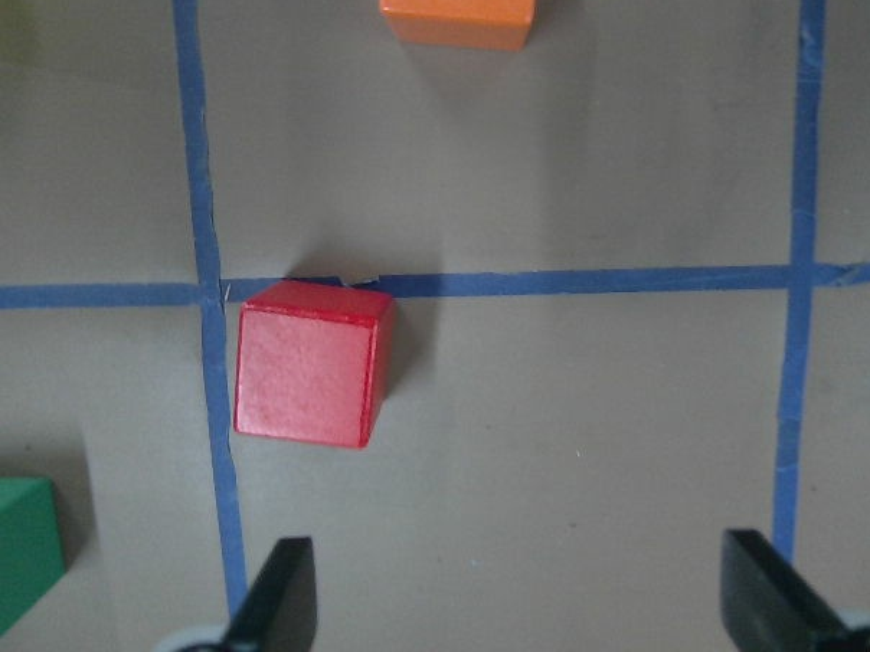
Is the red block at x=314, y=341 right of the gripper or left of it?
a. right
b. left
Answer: b
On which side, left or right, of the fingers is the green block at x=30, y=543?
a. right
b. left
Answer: b
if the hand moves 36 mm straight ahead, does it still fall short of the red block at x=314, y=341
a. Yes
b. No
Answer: a
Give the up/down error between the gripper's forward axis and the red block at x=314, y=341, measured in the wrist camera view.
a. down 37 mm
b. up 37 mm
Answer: b
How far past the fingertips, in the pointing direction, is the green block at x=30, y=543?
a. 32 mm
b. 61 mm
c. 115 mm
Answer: c
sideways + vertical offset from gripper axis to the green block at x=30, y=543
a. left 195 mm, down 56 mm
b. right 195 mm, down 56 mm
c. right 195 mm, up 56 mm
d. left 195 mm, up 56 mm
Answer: a
